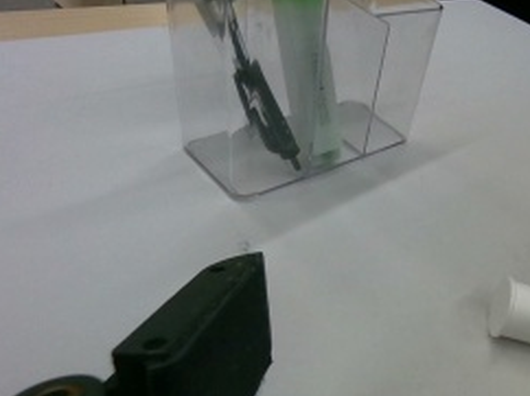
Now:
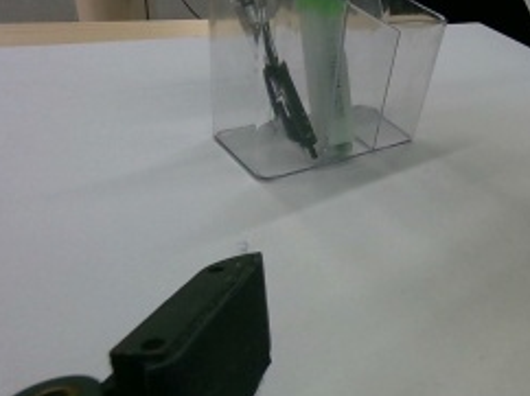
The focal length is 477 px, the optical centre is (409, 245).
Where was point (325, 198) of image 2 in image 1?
[311, 215]
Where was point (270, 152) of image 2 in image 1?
[247, 163]
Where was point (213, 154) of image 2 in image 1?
[184, 169]
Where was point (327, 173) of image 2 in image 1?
[312, 186]
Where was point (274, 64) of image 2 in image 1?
[246, 67]
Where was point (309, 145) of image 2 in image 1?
[291, 156]
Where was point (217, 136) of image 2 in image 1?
[188, 147]
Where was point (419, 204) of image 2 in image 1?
[416, 217]
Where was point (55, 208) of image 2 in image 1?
out of view
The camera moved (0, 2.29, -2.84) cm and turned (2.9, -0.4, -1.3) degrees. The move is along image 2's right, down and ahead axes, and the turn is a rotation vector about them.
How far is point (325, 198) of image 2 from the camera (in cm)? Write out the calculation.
Match in image 1: (311, 215)
Lens distortion: small
Without the rotation = (311, 215) rotated by (-2.9, 0.4, 1.3) degrees = (315, 237)
Parallax in y = 237 - 198 = 39 px
Pixels from centre = 237 - 245 = -8 px
Depth = (focal length · move down - pixels from centre · move ahead) / parallax = (477 · 2.29 - (-8) · (-2.84)) / 39 = (1092.33 - 22.72) / 39 = 1069.61 / 39 = 27.4 cm
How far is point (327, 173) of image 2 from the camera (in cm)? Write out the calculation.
Match in image 1: (312, 186)
Lens distortion: small
Without the rotation = (312, 186) rotated by (-2.9, 0.4, 1.3) degrees = (317, 208)
Parallax in y = 208 - 173 = 35 px
Pixels from centre = 208 - 245 = -37 px
Depth = (focal length · move down - pixels from centre · move ahead) / parallax = (477 · 2.29 - (-37) · (-2.84)) / 35 = (1092.33 - 105.08) / 35 = 987.25 / 35 = 28.2 cm
